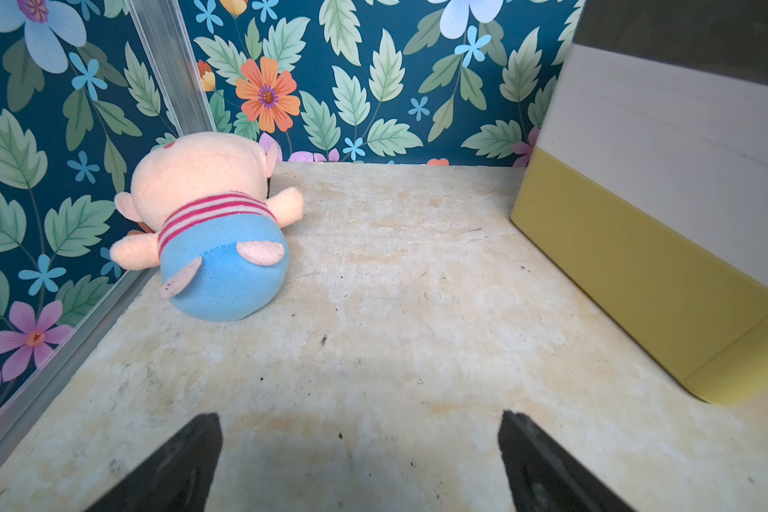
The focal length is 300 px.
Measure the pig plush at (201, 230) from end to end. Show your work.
Real size: about 14.5 cm
Endpoints: (177, 308), (232, 134)
Size in the image = sqrt((232 - 177)^2 + (308 - 134)^2) = 182 px
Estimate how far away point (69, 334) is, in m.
0.280
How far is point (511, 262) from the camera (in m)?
0.274
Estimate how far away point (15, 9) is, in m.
0.238
